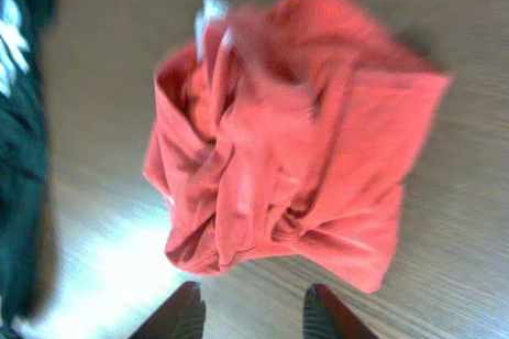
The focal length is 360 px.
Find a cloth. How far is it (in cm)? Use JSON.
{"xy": [292, 122], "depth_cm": 21.1}
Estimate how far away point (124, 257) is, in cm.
44.9
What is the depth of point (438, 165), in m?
0.259
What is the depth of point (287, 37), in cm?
28.9
